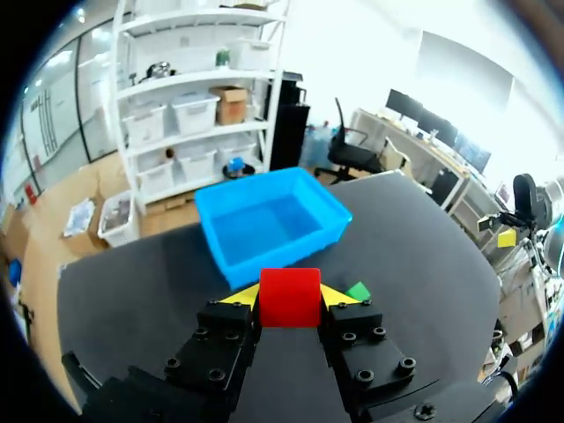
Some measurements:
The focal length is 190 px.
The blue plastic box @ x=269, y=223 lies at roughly 36.1 centimetres from the camera.
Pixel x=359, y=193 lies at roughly 50.1 centimetres from the camera.
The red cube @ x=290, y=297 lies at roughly 9.7 centimetres from the camera.
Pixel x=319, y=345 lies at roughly 21.3 centimetres from the camera.
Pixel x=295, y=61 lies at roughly 141.2 centimetres from the camera.
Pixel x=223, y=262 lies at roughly 21.4 centimetres from the camera.
